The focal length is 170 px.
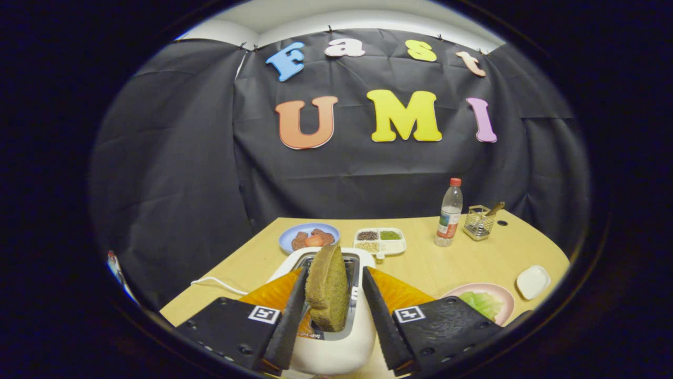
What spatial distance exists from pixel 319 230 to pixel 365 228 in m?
0.173

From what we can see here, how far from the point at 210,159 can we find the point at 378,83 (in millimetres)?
937

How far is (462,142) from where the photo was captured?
2.236ft

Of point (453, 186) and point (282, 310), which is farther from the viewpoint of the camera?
point (453, 186)

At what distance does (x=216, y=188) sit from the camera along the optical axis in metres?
0.648

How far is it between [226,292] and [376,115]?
37.88 inches

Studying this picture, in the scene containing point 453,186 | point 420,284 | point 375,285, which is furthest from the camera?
point 453,186

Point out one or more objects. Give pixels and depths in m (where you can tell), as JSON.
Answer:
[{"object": "wire holder", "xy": [478, 222]}, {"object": "plastic bottle", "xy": [449, 213], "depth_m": 0.406}, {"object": "pink plate", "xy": [506, 298]}, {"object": "white toaster", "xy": [336, 352]}, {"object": "small white dish", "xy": [532, 281]}, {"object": "white cable", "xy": [228, 287]}]

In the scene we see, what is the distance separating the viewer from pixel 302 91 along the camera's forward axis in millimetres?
726

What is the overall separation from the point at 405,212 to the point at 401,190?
0.129 metres

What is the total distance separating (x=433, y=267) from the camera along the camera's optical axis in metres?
0.344

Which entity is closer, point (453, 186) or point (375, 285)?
point (375, 285)

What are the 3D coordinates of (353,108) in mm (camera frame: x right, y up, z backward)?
(59, 465, -730)

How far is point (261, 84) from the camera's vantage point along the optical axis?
2.257 ft

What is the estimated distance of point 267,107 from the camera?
736 mm

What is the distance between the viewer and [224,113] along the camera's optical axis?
2.078 ft

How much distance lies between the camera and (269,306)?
0.069m

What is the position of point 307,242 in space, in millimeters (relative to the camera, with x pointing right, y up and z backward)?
(-105, -181, -500)
